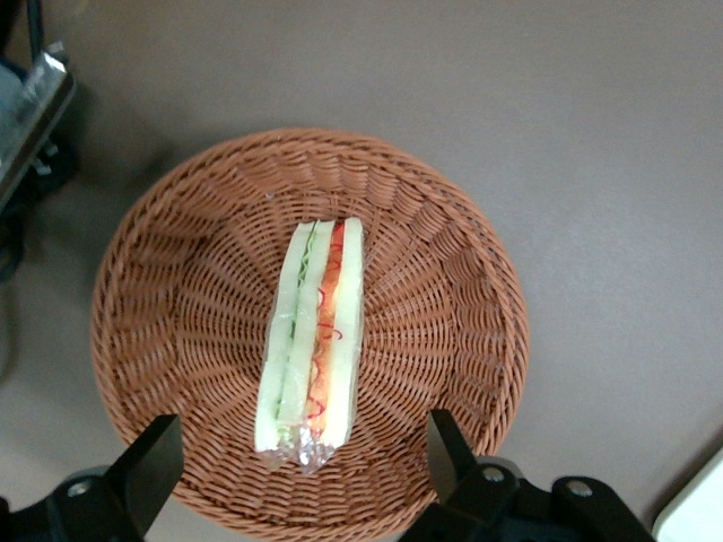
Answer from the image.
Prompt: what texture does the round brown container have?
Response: It has a woven wicker texture.

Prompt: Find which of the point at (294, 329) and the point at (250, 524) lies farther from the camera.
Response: the point at (250, 524)

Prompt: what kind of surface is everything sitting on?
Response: A plain, smooth grey surface.

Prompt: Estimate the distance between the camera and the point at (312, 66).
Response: 31.0 centimetres

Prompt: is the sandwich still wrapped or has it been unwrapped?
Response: It's still wrapped in clear plastic.

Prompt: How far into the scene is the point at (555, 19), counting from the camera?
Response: 30.2 centimetres

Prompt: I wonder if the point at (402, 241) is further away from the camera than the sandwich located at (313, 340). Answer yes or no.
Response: yes

